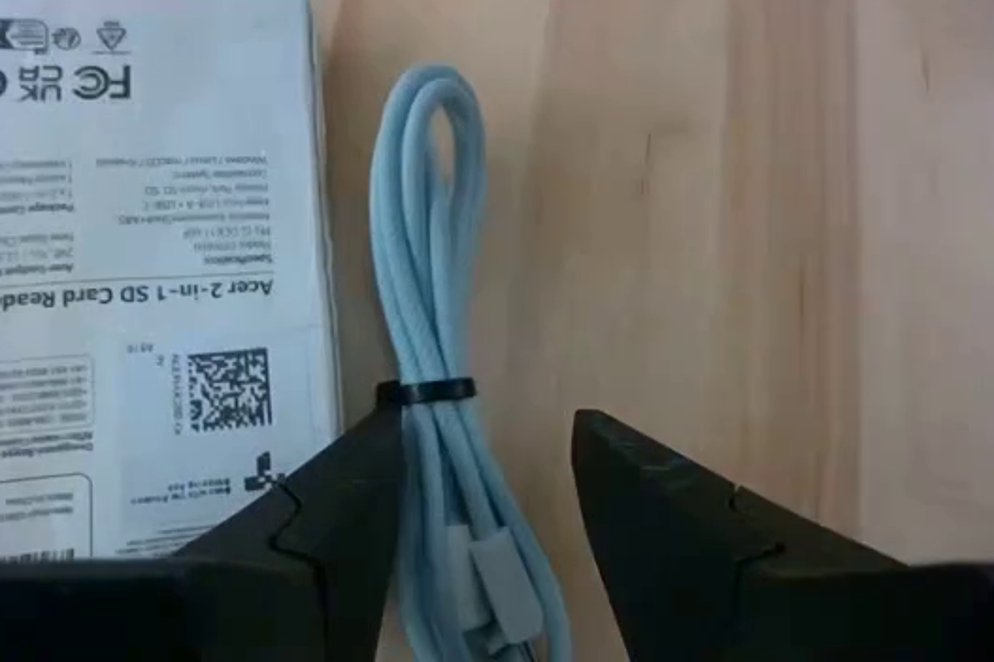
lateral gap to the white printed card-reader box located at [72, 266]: left: 7 centimetres
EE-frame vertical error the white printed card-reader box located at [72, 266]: up: 3 centimetres
